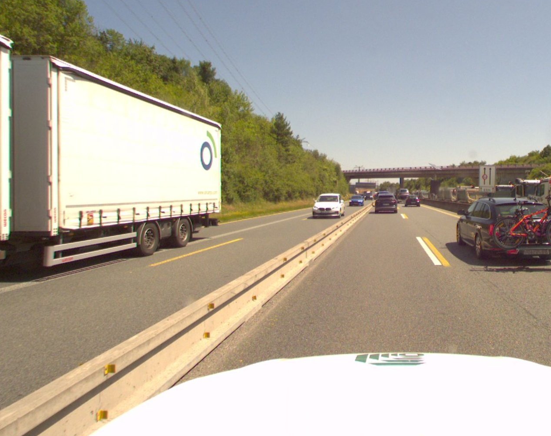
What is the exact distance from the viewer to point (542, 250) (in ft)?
23.2

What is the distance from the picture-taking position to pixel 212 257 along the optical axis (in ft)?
36.6

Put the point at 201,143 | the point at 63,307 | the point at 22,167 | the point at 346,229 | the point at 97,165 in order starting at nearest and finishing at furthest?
the point at 63,307
the point at 22,167
the point at 97,165
the point at 201,143
the point at 346,229

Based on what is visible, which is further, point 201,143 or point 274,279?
point 201,143

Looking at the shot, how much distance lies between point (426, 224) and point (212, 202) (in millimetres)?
10422

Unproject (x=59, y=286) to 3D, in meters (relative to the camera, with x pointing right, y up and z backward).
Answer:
(-3.43, -1.11, -8.39)

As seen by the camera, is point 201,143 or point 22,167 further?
point 201,143

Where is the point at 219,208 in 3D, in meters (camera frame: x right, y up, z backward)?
(-1.77, 0.38, -16.05)

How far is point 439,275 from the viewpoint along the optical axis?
24.6 feet

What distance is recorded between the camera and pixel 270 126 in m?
69.6

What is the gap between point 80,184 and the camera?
981 cm

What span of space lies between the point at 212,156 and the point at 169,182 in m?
3.03

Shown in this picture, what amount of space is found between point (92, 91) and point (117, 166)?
1.66 metres

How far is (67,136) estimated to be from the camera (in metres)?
9.79

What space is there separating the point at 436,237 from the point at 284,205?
31704 millimetres

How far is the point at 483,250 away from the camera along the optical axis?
852 cm

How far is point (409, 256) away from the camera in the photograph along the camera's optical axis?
392 inches

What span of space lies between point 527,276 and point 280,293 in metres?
4.37

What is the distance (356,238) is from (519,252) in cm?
757

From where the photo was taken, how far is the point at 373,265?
353 inches

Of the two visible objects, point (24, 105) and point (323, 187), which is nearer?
point (24, 105)

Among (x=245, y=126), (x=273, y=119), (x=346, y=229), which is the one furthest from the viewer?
(x=273, y=119)

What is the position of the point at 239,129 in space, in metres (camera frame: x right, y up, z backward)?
(-3.60, 10.18, -51.12)
